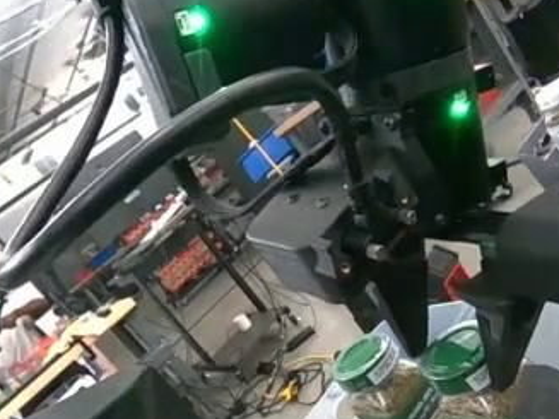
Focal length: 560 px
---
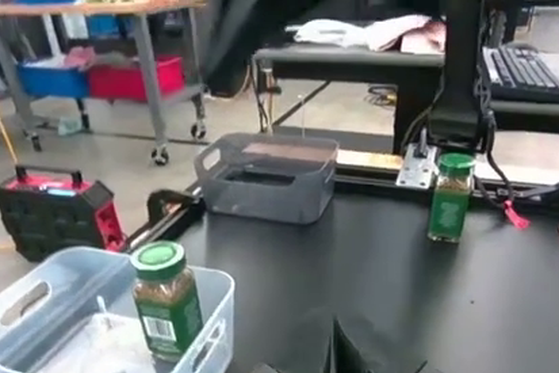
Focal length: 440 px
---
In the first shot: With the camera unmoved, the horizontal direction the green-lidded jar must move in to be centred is left.
